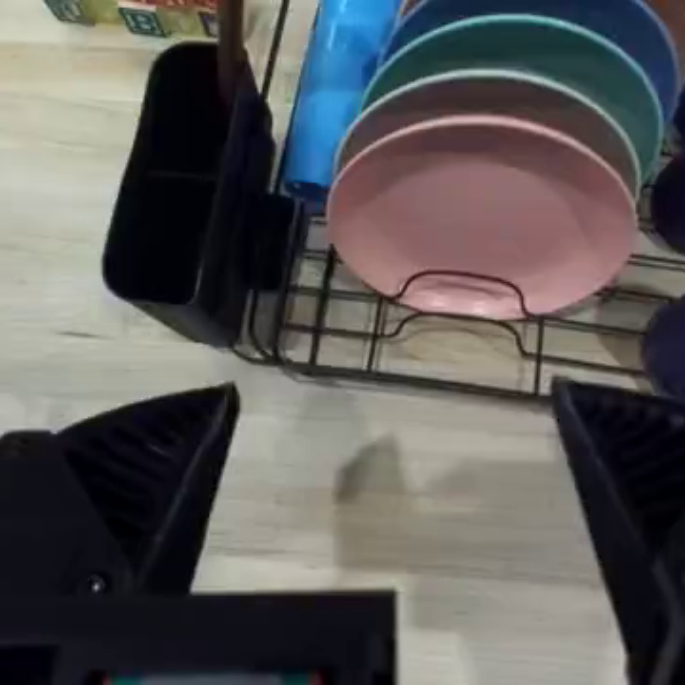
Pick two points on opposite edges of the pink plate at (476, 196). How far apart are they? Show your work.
Actual size ≈ 17.0 cm
Edges: (330, 199), (635, 232)
Apparent size = √((635 - 330)² + (232 - 199)²) = 307 px
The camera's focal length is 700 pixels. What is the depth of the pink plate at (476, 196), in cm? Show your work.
Distance = focal length · actual size / apparent size = 700 · 17.0 / 307 = 38.8 cm
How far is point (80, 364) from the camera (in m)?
0.473
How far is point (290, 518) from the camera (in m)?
0.446
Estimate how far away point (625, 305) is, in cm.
48.3
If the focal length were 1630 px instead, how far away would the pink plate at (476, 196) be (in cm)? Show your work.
Distance = focal length · actual size / apparent size = 1630 · 17.0 / 307 = 90.3 cm
